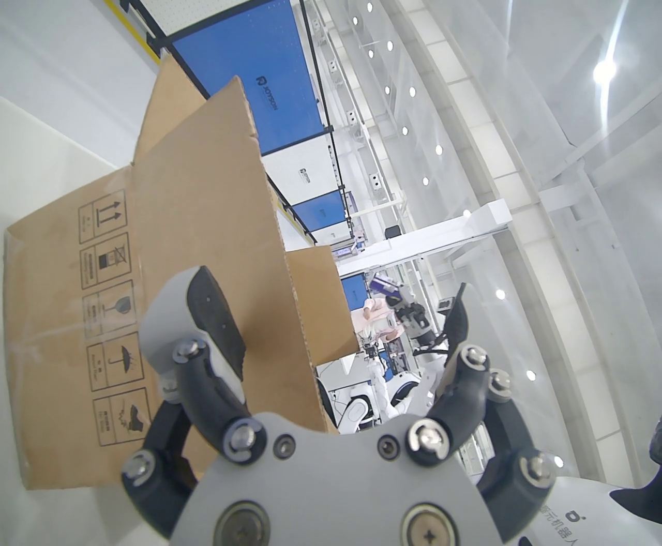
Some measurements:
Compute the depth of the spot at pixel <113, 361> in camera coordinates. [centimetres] Roughly 15.1 centimetres from the viewpoint.
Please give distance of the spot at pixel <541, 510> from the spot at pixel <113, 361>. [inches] Looks like 22.0 inches.
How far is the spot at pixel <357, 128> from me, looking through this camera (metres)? Roughly 7.234 metres.
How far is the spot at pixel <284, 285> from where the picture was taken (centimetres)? About 14.0 centimetres.
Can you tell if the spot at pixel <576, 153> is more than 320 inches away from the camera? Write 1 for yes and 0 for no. 0
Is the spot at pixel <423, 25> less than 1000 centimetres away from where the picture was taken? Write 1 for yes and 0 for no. 1
